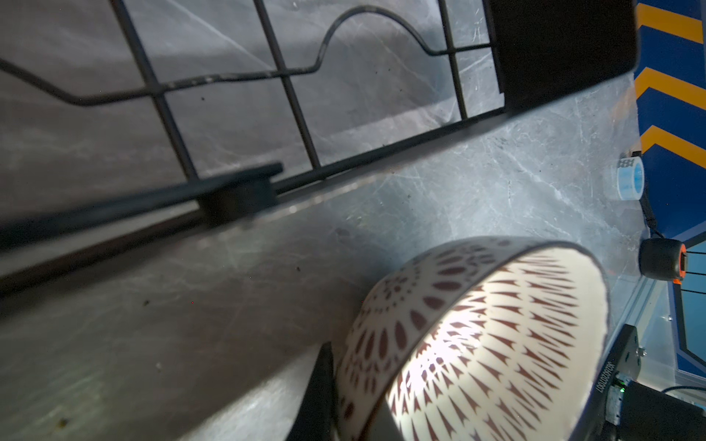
What is the depth value of the point at (x=609, y=220)? A rough figure will do. 30 centimetres
Find the depth of the blue tape roll at (x=630, y=179). A rough figure will do. 31 centimetres
Please tell me the depth of the point at (x=578, y=280) as seen from the camera. A rough figure will do. 10 centimetres
Distance of the point at (x=581, y=348) from the lens? A rough figure will do. 11 centimetres
